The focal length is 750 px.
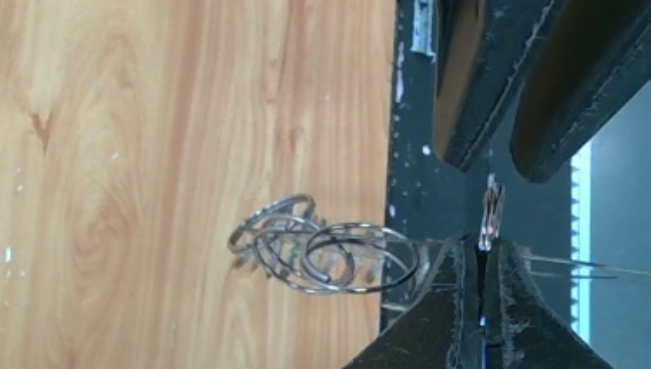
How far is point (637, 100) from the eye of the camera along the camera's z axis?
47.9 cm

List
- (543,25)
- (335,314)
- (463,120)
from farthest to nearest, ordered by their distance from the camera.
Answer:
1. (335,314)
2. (463,120)
3. (543,25)

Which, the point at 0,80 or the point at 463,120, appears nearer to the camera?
the point at 463,120

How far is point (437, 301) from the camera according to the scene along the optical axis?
10.9 centimetres

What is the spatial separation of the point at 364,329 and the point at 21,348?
0.19 metres

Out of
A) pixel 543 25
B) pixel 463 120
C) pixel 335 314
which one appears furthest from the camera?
pixel 335 314

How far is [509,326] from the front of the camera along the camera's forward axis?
0.321 feet

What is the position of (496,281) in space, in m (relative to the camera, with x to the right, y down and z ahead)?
(0.027, 0.015, 0.117)

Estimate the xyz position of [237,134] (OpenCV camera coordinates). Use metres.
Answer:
(-0.051, -0.031, 0.480)

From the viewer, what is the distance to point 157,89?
1.591 feet

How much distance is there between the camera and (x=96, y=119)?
482 mm

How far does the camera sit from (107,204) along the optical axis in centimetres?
47.5

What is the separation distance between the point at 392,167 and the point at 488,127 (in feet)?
1.13

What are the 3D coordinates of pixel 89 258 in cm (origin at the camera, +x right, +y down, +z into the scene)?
(-13.1, 4.2, 47.0)

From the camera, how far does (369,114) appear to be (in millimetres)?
481

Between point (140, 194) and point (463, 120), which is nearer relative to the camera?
point (463, 120)

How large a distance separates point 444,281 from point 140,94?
39.4 centimetres

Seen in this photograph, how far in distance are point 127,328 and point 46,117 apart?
5.23 inches

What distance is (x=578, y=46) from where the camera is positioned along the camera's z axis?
0.12 meters

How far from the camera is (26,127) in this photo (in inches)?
18.99

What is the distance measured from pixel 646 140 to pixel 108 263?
1.125 feet

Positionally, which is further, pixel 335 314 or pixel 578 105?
pixel 335 314

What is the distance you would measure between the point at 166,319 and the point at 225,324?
0.03 meters
